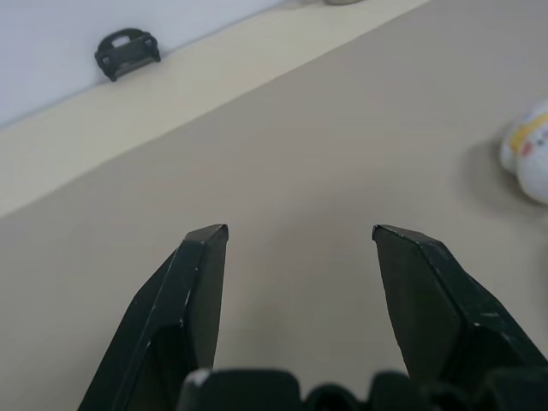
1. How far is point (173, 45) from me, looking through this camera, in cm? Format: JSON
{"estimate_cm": 49.3}
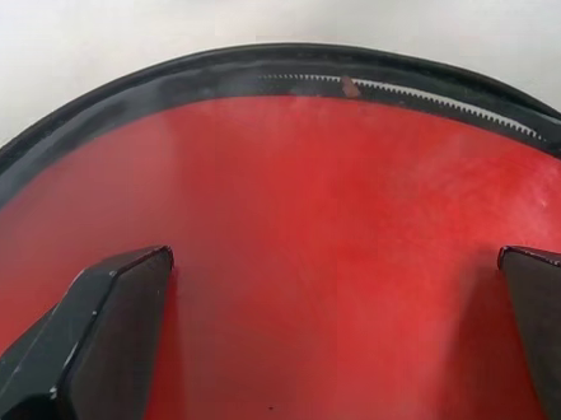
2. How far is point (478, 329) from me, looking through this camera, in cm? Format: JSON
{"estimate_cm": 9.6}
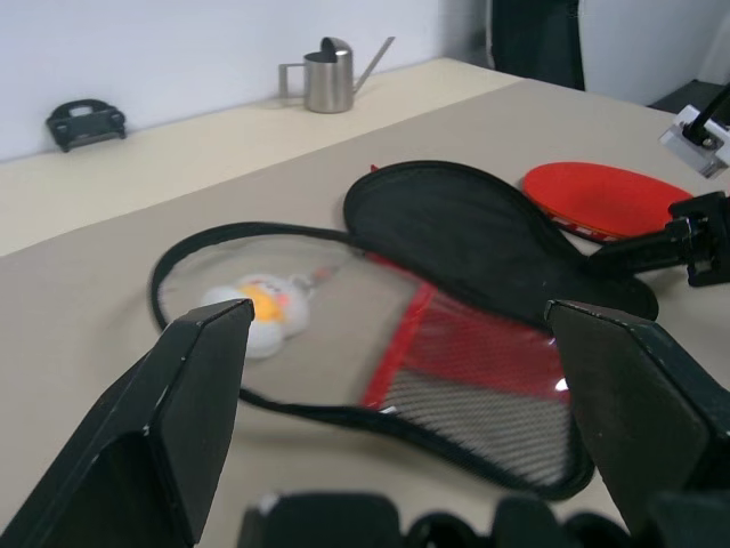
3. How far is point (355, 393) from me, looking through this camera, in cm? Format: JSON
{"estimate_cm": 26.0}
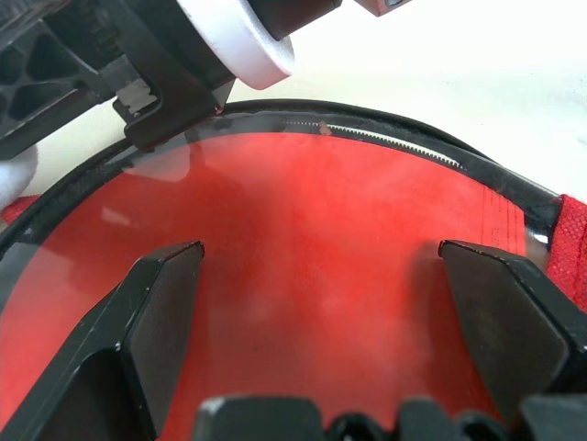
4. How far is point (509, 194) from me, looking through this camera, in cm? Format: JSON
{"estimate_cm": 11.1}
